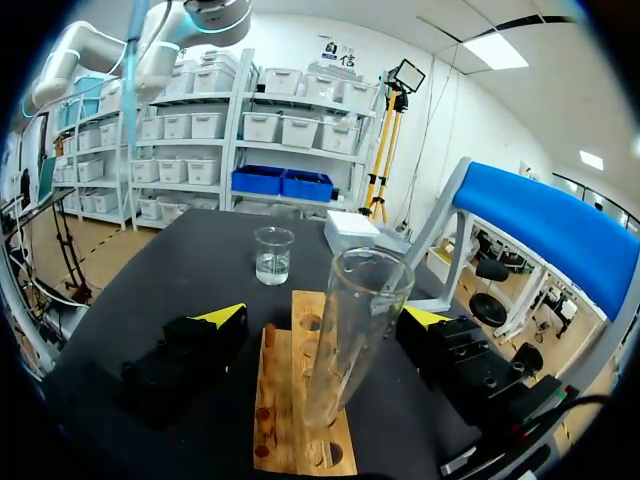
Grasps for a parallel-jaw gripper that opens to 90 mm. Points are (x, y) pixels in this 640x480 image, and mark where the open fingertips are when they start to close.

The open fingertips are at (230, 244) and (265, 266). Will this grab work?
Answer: No

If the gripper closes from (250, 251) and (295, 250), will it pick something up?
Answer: Yes

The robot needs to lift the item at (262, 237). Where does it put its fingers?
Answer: [[247, 248], [297, 252]]

